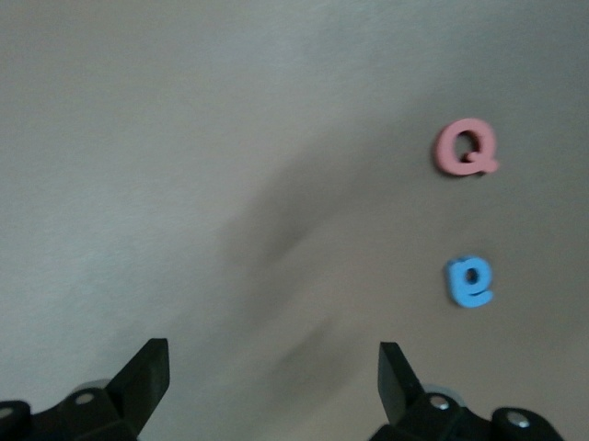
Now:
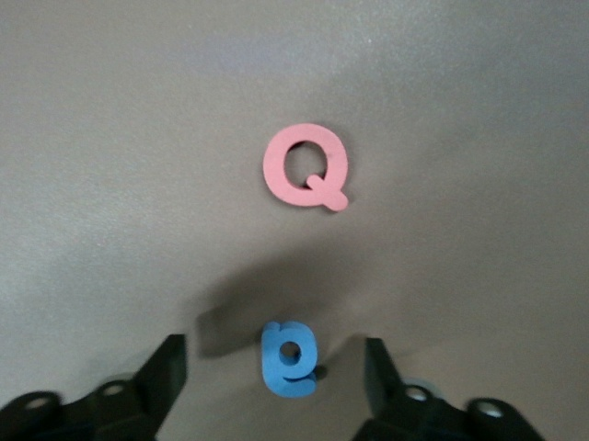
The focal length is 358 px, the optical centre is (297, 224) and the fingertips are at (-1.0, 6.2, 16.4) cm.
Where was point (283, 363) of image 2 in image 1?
[467, 284]
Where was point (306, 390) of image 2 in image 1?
[486, 299]
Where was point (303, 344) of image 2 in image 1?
[480, 268]
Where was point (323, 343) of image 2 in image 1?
[494, 264]
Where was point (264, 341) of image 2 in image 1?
[450, 273]
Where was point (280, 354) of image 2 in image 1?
[463, 278]
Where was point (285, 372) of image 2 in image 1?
[469, 290]
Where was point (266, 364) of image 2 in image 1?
[454, 287]
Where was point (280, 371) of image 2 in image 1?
[465, 290]
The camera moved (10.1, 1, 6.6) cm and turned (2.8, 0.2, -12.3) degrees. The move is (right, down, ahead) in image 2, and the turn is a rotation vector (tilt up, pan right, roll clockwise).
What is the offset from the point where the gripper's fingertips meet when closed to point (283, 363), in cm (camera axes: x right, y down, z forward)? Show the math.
Match in image 1: (467, 284)
Lens distortion: small
Corrected for the turn = (467, 284) rotated by (-2.8, -0.2, 12.3) degrees = (449, 337)
Disparity in x = 449 - 283 = 166 px
Pixels from centre = 449 - 297 = 152 px
Depth = (focal length * move right - pixels from centre * move ahead) / disparity = (358 * 10.1 - 152 * 6.6) / 166 = (3615.8 - 1003.2) / 166 = 2612.6 / 166 = 15.7 cm
Right of the camera = (x - centre x) * depth / focal length = (283 - 297) * 15.7 / 358 = -0.6 cm
Down from the camera = (y - centre y) * depth / focal length = (363 - 224) * 15.7 / 358 = 6.1 cm
Offset = (right, down, depth) - fingertips = (-0.6, 6.1, 15.7) - (-1.0, 6.2, 16.4) = (0.4, -0.1, -0.7) cm
Between the fingers? yes
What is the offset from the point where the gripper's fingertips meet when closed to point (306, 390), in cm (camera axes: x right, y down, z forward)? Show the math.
Match in image 1: (486, 299)
Lens distortion: small
Corrected for the turn = (486, 299) rotated by (-2.8, -0.2, 12.3) degrees = (465, 356)
Disparity in x = 465 - 306 = 159 px
Pixels from centre = 465 - 297 = 168 px
Depth = (focal length * move right - pixels from centre * move ahead) / disparity = (358 * 10.1 - 168 * 6.6) / 159 = (3615.8 - 1108.8) / 159 = 2507 / 159 = 15.8 cm
Right of the camera = (x - centre x) * depth / focal length = (306 - 297) * 15.8 / 358 = 0.4 cm
Down from the camera = (y - centre y) * depth / focal length = (390 - 224) * 15.8 / 358 = 7.3 cm
Offset = (right, down, depth) - fingertips = (0.4, 7.3, 15.8) - (-1.0, 6.2, 16.4) = (1.4, 1.1, -0.6) cm
Between the fingers? maybe
